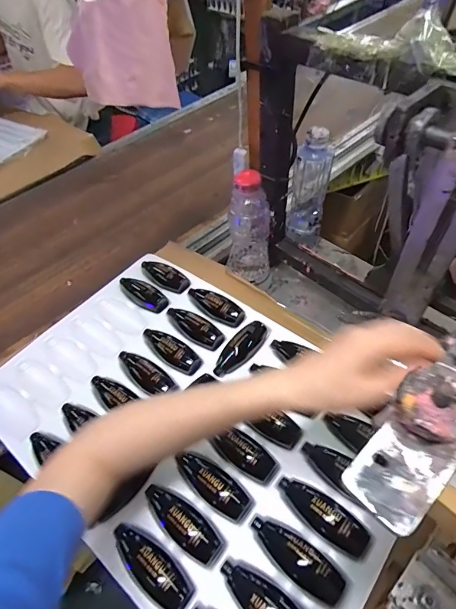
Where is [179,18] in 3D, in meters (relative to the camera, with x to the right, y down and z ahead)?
(-0.060, -0.356, 0.472)

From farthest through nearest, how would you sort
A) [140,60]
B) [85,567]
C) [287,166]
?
[85,567] > [287,166] > [140,60]

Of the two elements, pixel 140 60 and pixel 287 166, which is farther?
pixel 287 166

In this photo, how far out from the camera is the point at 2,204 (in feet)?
3.364

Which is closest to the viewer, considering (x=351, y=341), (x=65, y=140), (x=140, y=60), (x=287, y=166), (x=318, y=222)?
(x=351, y=341)

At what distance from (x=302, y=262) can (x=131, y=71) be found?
1.178ft

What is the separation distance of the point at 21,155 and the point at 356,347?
3.813 ft

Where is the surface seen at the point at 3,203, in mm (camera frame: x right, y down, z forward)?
(-604, -272, 1022)

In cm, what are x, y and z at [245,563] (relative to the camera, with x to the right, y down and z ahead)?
(1.9, 27.4, 40.3)

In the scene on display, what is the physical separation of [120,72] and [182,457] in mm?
455

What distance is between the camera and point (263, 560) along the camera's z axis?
40.4cm

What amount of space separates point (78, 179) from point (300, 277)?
0.725m

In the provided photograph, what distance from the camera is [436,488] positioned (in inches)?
6.37

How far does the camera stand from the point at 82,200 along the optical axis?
39.51 inches

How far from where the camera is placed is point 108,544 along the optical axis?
417 mm

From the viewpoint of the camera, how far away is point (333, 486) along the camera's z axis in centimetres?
43.8

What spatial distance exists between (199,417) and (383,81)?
357 millimetres

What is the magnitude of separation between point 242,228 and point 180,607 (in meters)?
0.475

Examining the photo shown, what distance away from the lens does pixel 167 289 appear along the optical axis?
654mm

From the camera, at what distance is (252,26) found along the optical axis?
1.431ft

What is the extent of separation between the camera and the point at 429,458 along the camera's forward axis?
170mm

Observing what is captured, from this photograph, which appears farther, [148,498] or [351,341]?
[148,498]

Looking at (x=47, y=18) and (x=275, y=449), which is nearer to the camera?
(x=275, y=449)
